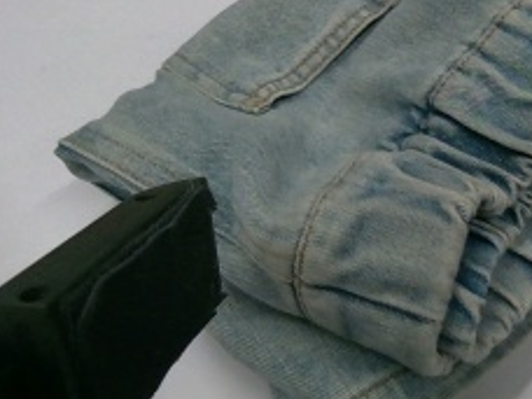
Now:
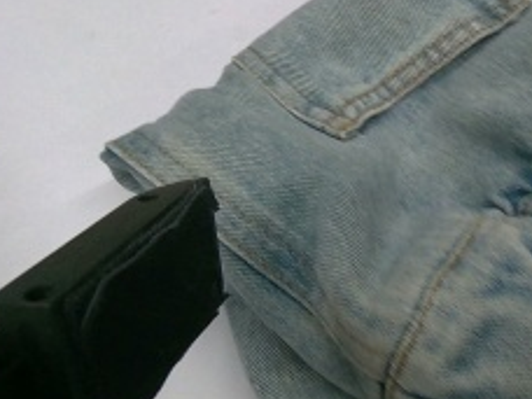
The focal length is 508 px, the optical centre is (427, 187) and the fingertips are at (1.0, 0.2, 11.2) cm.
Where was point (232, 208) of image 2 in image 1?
[163, 171]
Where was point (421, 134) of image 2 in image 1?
[329, 108]
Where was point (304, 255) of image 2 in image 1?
[225, 199]
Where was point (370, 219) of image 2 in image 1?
[277, 166]
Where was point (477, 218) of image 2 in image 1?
[360, 153]
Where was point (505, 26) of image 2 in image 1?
[387, 10]
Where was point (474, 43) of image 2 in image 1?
[365, 27]
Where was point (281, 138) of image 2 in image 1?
[200, 114]
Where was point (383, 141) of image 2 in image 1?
[294, 114]
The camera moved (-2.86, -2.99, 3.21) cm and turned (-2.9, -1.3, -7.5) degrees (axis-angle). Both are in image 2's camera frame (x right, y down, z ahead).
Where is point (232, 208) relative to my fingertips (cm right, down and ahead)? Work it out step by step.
Same point in image 1: (163, 171)
Lens distortion: small
Without the rotation = (163, 171) rotated by (2.9, 1.3, 7.5) degrees = (182, 112)
Parallax in y = 112 - 208 = -96 px
Pixels from centre = 112 - 187 = -75 px
Depth = (focal length · move down - pixels from centre · move ahead) / parallax = (508 · (-2.99) - (-75) · 3.21) / (-96) = (-1518.92 - (-240.75)) / (-96) = -1278.17 / (-96) = 13.3 cm
Right of the camera = (x - centre x) · depth / focal length = (232 - 427) · 13.3 / 508 = -5.1 cm
Down from the camera = (y - centre y) · depth / focal length = (208 - 187) · 13.3 / 508 = 0.5 cm
Offset = (right, down, depth) - fingertips = (-5.1, 0.5, 13.3) - (1.0, 0.2, 11.2) = (-6.1, 0.3, 2.1) cm
Between the fingers? no
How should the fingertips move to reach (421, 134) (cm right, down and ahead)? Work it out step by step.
Same point in image 1: (329, 108)
Lens distortion: small
Without the rotation = (329, 108) rotated by (2.9, 1.3, 7.5) degrees = (353, 70)
Parallax in x = 353 - 421 = -68 px
Pixels from centre = 353 - 427 = -74 px
Depth = (focal length · move right - pixels from centre · move ahead) / parallax = (508 · (-2.86) - (-74) · 3.21) / (-68) = (-1452.88 - (-237.54)) / (-68) = -1215.34 / (-68) = 17.9 cm
Right of the camera = (x - centre x) · depth / focal length = (421 - 427) · 17.9 / 508 = -0.2 cm
Down from the camera = (y - centre y) · depth / focal length = (134 - 187) · 17.9 / 508 = -1.9 cm
Offset = (right, down, depth) - fingertips = (-0.2, -1.9, 17.9) - (1.0, 0.2, 11.2) = (-1.2, -2.1, 6.7) cm
Between the fingers? no
